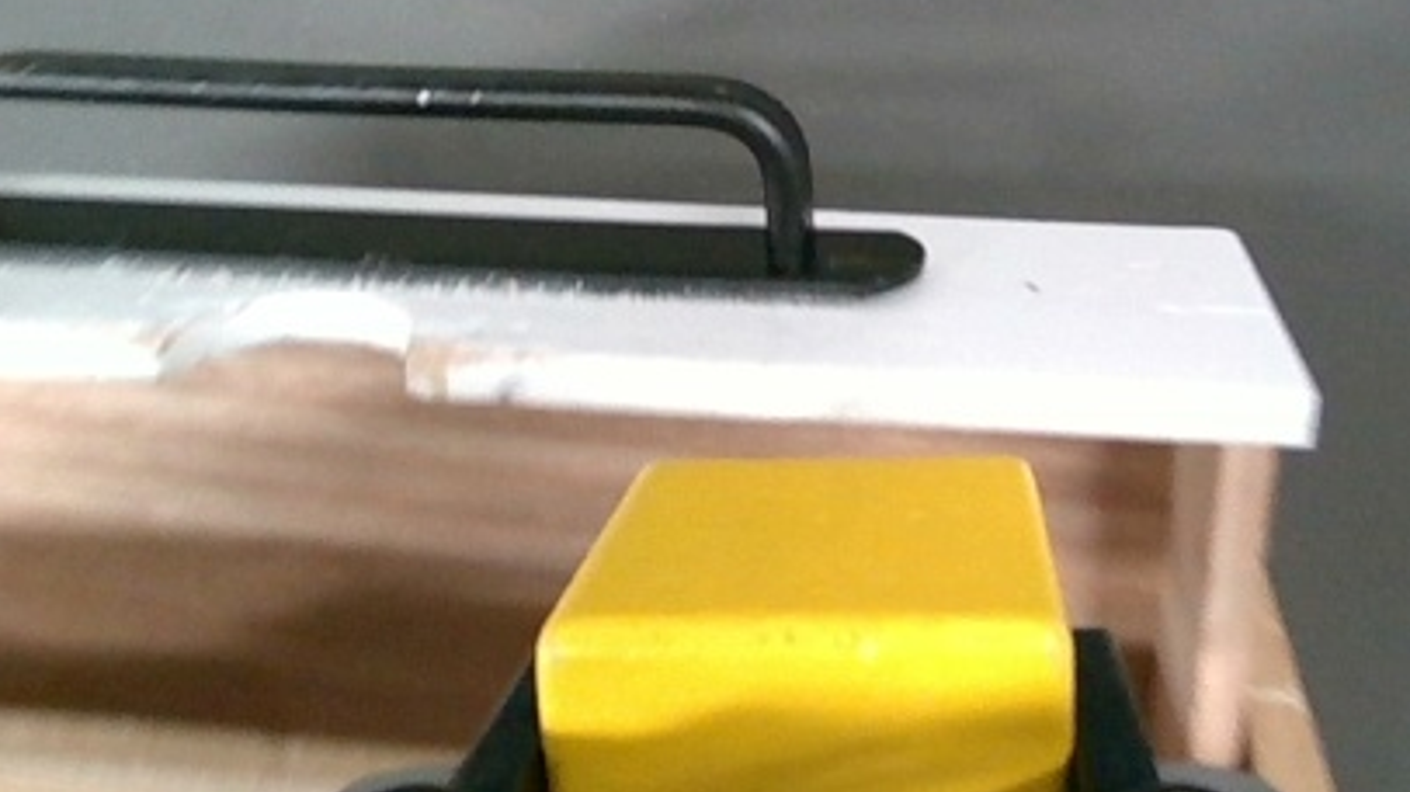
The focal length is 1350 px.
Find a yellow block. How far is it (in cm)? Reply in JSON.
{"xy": [803, 661], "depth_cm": 12.1}
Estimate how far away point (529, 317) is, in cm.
21.5
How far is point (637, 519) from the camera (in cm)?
15.0
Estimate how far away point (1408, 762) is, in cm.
43.7
